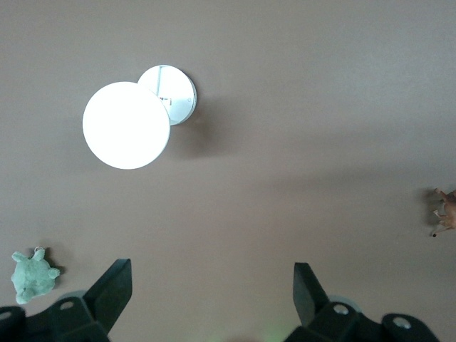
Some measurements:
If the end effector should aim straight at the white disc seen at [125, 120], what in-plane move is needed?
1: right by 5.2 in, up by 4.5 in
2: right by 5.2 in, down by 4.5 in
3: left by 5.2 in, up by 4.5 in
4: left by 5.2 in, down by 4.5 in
3
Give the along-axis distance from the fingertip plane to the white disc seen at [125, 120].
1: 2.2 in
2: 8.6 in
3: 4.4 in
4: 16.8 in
2
